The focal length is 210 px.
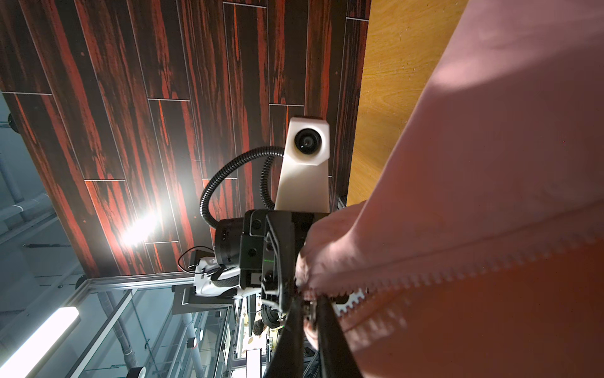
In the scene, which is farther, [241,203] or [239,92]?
[241,203]

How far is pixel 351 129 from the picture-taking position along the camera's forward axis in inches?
28.77

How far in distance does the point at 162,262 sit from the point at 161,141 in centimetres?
43.9

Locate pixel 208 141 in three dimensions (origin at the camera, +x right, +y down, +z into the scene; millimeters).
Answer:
(-312, -133, 665)

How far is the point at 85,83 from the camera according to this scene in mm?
560

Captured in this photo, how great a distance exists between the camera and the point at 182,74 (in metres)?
0.588

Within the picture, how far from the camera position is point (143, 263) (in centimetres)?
78.5

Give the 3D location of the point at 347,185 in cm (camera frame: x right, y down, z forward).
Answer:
(15.3, -0.7, 80.5)

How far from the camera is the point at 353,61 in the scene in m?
0.651

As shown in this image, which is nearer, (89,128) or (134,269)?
(89,128)

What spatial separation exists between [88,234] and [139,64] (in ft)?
1.842

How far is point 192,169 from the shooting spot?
689mm

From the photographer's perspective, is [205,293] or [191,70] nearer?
[205,293]

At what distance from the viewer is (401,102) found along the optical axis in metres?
0.425

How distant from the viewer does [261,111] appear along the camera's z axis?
2.163ft

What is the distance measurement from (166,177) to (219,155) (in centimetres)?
18.3

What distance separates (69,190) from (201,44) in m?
0.584
